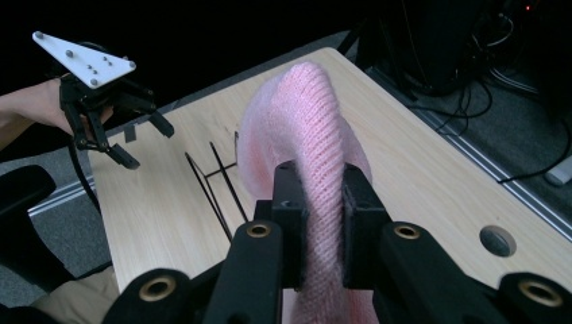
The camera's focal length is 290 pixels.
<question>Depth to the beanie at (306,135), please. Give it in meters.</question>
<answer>0.091</answer>
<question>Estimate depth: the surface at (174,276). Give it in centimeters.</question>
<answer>5.9</answer>
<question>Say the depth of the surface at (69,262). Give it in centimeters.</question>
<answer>114.4</answer>
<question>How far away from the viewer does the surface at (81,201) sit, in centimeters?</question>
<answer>129.4</answer>
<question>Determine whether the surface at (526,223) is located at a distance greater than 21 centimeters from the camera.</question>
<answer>yes</answer>
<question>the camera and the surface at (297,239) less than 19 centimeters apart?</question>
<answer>yes</answer>
